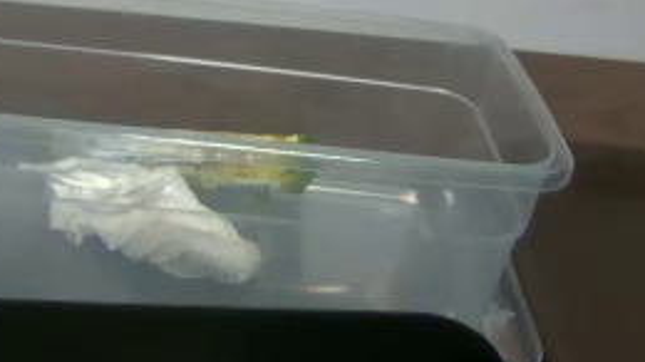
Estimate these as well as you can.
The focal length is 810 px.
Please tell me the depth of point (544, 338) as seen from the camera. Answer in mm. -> 360 mm
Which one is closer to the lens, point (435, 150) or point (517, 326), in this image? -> point (517, 326)
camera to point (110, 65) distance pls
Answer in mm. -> 396 mm
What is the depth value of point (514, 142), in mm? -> 330 mm
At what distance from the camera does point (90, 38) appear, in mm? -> 388 mm
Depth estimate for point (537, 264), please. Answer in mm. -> 405 mm
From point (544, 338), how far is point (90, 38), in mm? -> 254 mm
